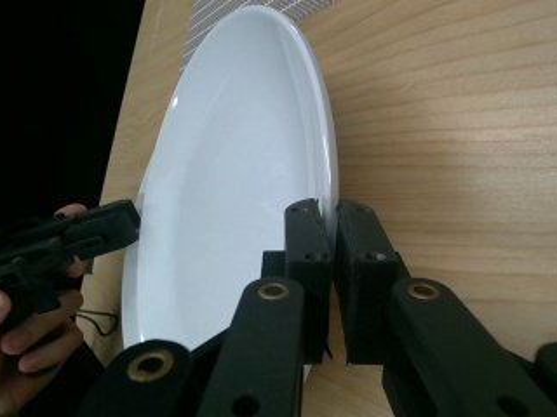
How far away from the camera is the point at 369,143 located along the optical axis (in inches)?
6.20

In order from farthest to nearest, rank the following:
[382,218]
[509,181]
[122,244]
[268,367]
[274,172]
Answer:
[122,244], [274,172], [382,218], [509,181], [268,367]

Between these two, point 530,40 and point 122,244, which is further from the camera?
point 122,244

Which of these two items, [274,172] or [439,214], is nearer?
[439,214]

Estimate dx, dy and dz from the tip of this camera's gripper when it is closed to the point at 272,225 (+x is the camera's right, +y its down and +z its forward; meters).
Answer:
(-0.017, 0.001, 0.064)

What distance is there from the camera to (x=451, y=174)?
126mm

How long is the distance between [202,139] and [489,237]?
0.178m

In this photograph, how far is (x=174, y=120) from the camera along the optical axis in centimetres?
25.2

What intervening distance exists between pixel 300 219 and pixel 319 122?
3.2 centimetres

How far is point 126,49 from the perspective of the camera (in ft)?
1.905

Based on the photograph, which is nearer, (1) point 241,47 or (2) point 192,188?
(1) point 241,47

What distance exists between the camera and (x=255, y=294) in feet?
0.225

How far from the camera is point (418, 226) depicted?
13.3 centimetres

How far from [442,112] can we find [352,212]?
0.223ft

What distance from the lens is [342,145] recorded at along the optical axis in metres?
0.170

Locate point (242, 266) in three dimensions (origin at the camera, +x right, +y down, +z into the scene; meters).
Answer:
(-0.018, 0.029, 0.190)

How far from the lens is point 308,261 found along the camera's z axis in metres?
0.075

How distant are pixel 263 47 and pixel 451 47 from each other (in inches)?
3.45

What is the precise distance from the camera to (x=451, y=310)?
0.062 m

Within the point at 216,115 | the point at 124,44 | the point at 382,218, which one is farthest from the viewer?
the point at 124,44

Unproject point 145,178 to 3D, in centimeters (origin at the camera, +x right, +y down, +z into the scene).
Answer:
(-9.3, -2.1, 27.0)

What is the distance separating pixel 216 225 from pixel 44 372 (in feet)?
0.566

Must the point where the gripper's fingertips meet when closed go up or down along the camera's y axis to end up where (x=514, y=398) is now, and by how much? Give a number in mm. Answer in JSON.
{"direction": "down", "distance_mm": 17}

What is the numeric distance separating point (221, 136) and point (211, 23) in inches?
5.54

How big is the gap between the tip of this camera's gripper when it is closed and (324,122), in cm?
3.1

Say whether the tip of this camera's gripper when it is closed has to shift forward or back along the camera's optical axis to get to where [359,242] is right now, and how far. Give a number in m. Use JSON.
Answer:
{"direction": "back", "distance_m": 0.033}

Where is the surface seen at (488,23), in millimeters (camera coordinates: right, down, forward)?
(72, -64, 126)
